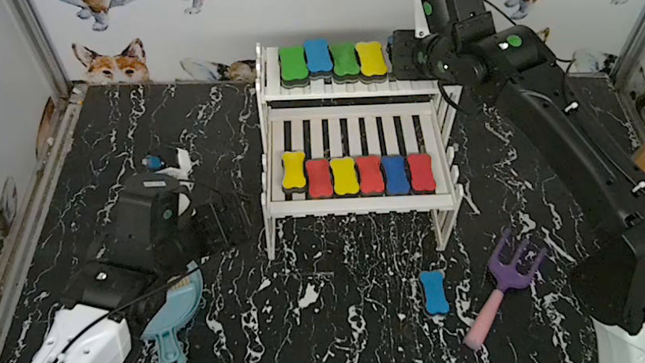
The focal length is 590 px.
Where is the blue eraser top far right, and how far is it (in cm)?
(436, 301), 91.8 cm
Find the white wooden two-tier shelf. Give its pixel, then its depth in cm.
(339, 137), 97.8 cm
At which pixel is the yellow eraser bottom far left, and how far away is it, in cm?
(293, 162), 93.2 cm
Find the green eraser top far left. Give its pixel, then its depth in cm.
(292, 66), 86.9 cm
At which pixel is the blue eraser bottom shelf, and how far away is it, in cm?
(396, 181), 89.6 cm
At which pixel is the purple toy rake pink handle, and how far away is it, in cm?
(518, 271), 95.9 cm
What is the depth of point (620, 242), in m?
0.508
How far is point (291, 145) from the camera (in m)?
0.973
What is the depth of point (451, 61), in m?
0.650
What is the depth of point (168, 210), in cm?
62.5
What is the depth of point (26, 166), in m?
1.154
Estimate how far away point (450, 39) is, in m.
0.670
